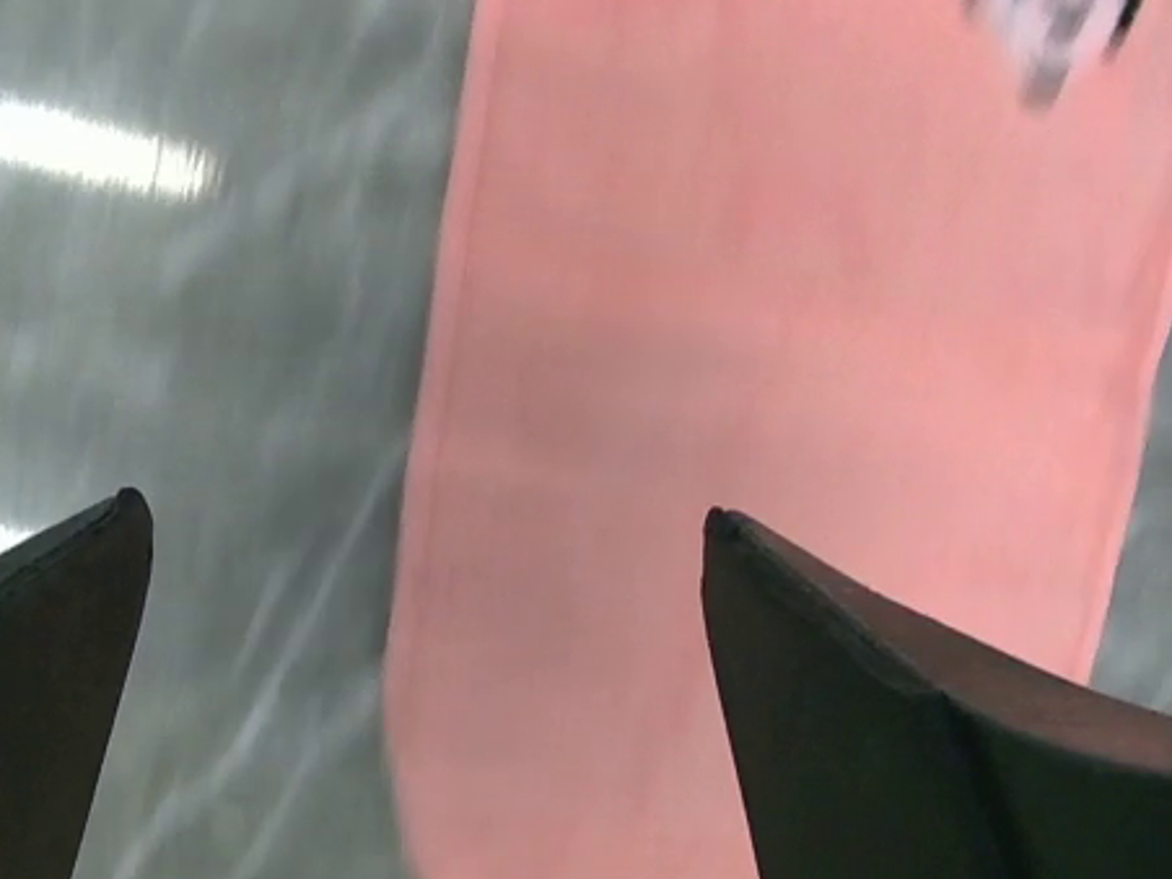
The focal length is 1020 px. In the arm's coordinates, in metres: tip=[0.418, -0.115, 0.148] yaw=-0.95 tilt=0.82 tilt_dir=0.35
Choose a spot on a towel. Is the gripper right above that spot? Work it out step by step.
Towel: pixel (805, 296)
Where the gripper would land: (310, 423)
Offset right in the image ≈ 0.148 m
Offset up in the image ≈ 0.035 m
Image right, in the arm's axes = (cos(yaw), sin(yaw)) = (cos(-0.95), sin(-0.95)) = (0.582, -0.813)
Image up, in the arm's axes = (-sin(yaw), cos(yaw)) = (0.813, 0.582)
Move = offset right · image right + offset up · image up = 0.148 · (0.582, -0.813) + 0.035 · (0.813, 0.582) = (0.115, -0.100) m
Goal = tip + move = (0.418, -0.115) + (0.115, -0.100) = (0.533, -0.215) m
Length of the move = √(0.115² + (-0.100)²) = 0.152 m
Lined up (within 0.02 m)? 0.152 ≥ 0.02, so no
